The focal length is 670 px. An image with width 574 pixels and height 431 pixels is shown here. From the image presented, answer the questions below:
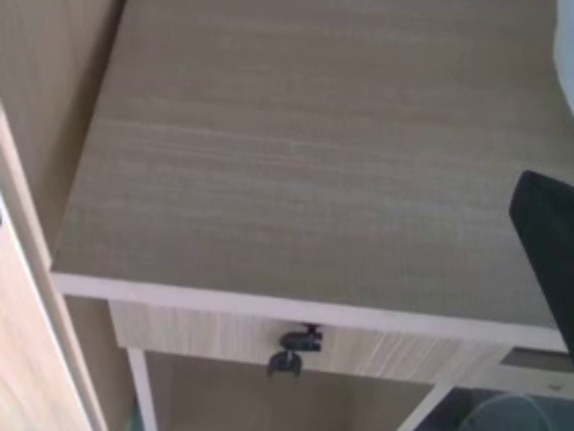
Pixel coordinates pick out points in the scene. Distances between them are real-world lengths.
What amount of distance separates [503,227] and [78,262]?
282 mm

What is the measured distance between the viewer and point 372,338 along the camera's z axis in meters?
0.496

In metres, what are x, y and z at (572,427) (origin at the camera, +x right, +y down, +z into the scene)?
(0.452, 0.342, 1.152)

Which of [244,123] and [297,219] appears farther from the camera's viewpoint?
[244,123]

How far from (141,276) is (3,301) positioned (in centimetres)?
19.7

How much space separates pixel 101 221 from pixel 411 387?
39.0 centimetres

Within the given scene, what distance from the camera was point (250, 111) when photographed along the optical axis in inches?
20.06

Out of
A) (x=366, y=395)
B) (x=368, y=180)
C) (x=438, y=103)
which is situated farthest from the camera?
(x=366, y=395)

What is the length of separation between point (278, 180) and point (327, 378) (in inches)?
23.32

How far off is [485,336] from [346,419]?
0.591 metres

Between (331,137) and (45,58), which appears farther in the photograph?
(331,137)

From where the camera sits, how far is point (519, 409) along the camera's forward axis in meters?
1.164

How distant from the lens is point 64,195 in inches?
20.02

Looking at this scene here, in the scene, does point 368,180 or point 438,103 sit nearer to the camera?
point 368,180

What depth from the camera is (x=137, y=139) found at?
48.0 cm

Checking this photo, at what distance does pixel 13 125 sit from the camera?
390 mm

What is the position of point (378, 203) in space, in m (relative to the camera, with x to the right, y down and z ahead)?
(0.061, -0.008, 0.475)

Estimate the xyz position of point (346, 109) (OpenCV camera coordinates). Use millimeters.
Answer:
(43, -79, 522)

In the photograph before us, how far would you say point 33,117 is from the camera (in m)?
0.425

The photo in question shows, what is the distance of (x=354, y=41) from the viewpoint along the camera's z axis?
56.8 cm

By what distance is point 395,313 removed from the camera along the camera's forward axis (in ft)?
1.408

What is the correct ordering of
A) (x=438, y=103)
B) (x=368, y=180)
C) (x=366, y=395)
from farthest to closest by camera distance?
(x=366, y=395) → (x=438, y=103) → (x=368, y=180)

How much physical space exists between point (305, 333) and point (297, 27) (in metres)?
0.260
